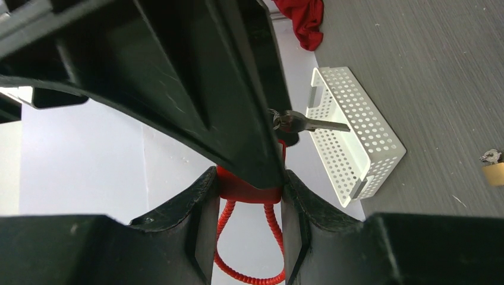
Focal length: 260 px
Which way is the small key at (295, 123) from the fingertips, left or right, and how far?
A) right 2.7 centimeters
B) left 2.7 centimeters
Answer: A)
how far is the small brass padlock off the gripper centerline, left or right?
A) right 29.8 centimeters
B) left 29.8 centimeters
Answer: A)
Along the gripper's pointing direction, how far is the fingertip plane from the small key at (295, 123)?
A) 4.1 centimeters
B) 1.2 centimeters
C) 0.7 centimeters
D) 2.3 centimeters
Answer: D)
Along the direction of approach, how far does the small brass padlock lie ahead of the tips?
A) 9.4 centimeters
B) 4.8 centimeters
C) 18.4 centimeters
Answer: A)
